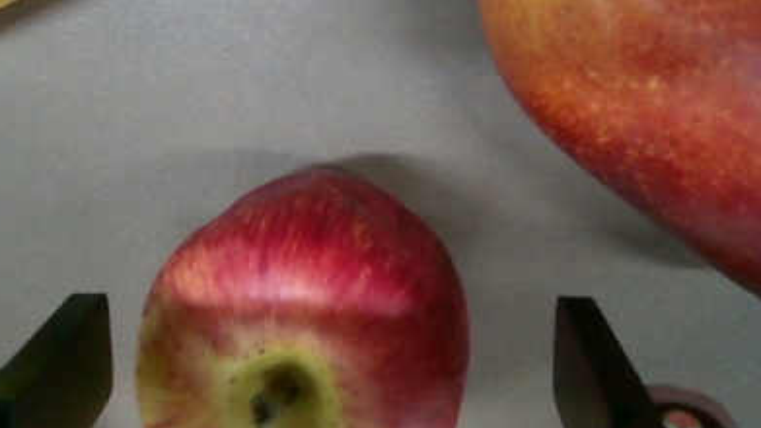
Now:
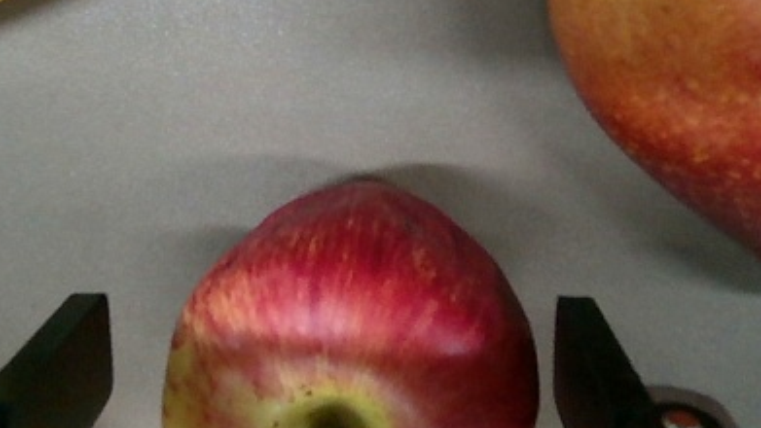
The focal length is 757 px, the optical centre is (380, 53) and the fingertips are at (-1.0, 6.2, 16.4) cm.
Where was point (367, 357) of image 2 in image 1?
[309, 317]
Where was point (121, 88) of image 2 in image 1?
[104, 90]
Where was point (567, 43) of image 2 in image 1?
[492, 40]
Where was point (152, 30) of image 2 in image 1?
[131, 36]
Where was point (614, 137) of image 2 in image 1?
[536, 123]
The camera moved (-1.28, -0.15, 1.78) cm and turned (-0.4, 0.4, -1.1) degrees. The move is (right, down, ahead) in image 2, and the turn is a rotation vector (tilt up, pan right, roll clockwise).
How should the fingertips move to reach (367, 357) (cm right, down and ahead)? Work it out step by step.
In image 1: (309, 317)
Lens distortion: small
Corrected for the turn = (309, 317) rotated by (0.4, -0.4, 1.1) degrees = (299, 310)
Shift in x = 299 - 367 = -68 px
Pixels from centre = 299 - 380 = -81 px
Depth = (focal length * move right - pixels from centre * move ahead) / shift = (757 * (-1.28) - (-81) * 1.78) / (-68) = (-968.96 - (-144.18)) / (-68) = -824.78 / (-68) = 12.1 cm
Right of the camera = (x - centre x) * depth / focal length = (367 - 380) * 12.1 / 757 = -0.2 cm
Down from the camera = (y - centre y) * depth / focal length = (357 - 53) * 12.1 / 757 = 4.9 cm
From the fingertips = (right, down, depth) - fingertips = (-0.2, 4.9, 12.1) - (-1.0, 6.2, 16.4) = (0.8, -1.3, -4.3) cm
Between the fingers? maybe
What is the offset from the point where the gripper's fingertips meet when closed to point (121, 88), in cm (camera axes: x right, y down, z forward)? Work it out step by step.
In image 1: (104, 90)
Lens distortion: small
Corrected for the turn = (104, 90) rotated by (0.4, -0.4, 1.1) degrees = (97, 79)
Shift in x = 97 - 121 = -24 px
Pixels from centre = 97 - 380 = -283 px
Depth = (focal length * move right - pixels from centre * move ahead) / shift = (757 * (-1.28) - (-283) * 1.78) / (-24) = (-968.96 - (-503.74)) / (-24) = -465.22 / (-24) = 19.4 cm
Right of the camera = (x - centre x) * depth / focal length = (121 - 380) * 19.4 / 757 = -6.6 cm
Down from the camera = (y - centre y) * depth / focal length = (88 - 53) * 19.4 / 757 = 0.9 cm
From the fingertips = (right, down, depth) - fingertips = (-6.6, 0.9, 19.4) - (-1.0, 6.2, 16.4) = (-5.6, -5.3, 3.0) cm
Between the fingers? no
